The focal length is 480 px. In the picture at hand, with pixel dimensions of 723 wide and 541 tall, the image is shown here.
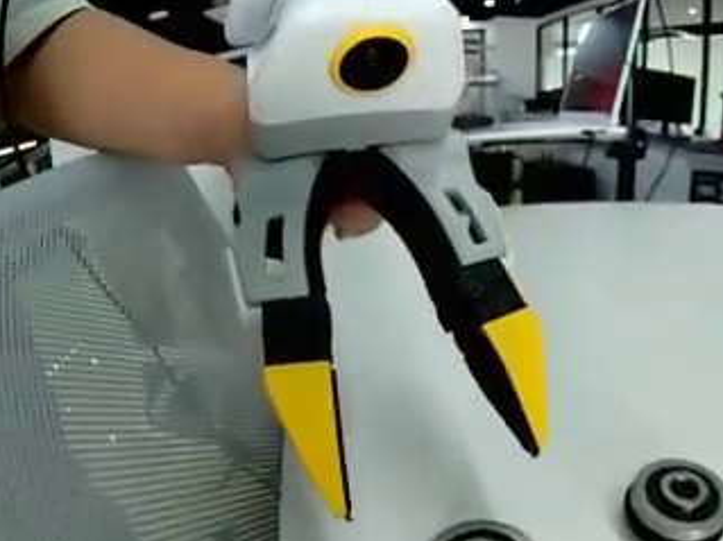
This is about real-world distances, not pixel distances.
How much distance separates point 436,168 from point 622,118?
651 millimetres

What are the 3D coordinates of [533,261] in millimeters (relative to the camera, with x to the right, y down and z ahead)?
(165, -12, 445)

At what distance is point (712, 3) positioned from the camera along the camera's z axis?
2713mm

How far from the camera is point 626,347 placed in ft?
0.906

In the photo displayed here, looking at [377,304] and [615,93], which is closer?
[377,304]

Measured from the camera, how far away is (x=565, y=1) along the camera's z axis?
4041 millimetres

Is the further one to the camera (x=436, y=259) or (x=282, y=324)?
(x=436, y=259)

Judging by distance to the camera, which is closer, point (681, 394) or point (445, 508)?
point (445, 508)

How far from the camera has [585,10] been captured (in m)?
3.976

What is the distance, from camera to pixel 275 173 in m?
0.178

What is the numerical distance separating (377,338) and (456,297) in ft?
0.578

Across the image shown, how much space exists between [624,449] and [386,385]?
0.141 metres

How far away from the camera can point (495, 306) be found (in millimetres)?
159

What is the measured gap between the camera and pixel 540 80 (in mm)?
4407

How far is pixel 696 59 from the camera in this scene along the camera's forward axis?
3.005 meters

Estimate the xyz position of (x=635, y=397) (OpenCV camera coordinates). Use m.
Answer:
(0.150, 0.067, 0.226)

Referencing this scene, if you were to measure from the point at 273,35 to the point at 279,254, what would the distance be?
7.5 cm

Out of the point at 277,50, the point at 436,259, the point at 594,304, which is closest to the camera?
the point at 277,50

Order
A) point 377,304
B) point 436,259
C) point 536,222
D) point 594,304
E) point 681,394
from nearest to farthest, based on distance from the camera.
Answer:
point 436,259
point 681,394
point 594,304
point 377,304
point 536,222

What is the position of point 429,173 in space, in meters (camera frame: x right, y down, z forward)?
(0.024, -0.038, 0.183)

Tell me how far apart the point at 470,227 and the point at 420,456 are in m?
0.112

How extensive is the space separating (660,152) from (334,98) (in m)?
2.087

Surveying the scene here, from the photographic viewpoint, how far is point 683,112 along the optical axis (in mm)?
2149
